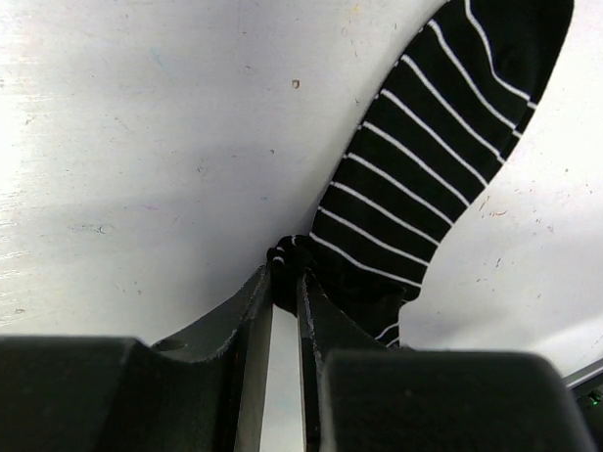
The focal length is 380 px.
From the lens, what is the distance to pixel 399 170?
15.3 centimetres

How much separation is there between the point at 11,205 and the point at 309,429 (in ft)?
0.32

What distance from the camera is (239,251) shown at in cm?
14.1

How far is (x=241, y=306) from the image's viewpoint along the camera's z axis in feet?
0.33

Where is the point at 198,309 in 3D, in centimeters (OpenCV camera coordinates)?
(-3.9, 3.2, 14.5)

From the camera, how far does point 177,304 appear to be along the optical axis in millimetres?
140

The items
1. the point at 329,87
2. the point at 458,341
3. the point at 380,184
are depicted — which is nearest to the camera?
the point at 329,87

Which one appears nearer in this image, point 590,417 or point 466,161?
point 466,161

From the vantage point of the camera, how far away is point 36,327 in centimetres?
12.1

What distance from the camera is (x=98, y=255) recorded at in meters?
0.12

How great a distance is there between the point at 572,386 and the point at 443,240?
0.36 meters

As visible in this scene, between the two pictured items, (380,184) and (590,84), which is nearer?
(380,184)

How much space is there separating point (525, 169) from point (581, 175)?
0.05 m

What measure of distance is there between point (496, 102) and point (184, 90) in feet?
0.40

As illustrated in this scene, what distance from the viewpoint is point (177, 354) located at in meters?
0.07

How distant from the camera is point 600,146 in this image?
213 mm

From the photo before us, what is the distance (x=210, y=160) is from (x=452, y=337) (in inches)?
7.72

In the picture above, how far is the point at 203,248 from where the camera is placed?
0.13 m

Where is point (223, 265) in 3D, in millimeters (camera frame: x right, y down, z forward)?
(-29, 15, 141)

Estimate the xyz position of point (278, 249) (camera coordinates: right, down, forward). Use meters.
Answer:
(-0.009, 0.009, 0.147)

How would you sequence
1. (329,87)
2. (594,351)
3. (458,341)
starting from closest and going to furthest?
(329,87)
(458,341)
(594,351)

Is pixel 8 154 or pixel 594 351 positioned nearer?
pixel 8 154

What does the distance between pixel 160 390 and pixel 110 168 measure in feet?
0.28
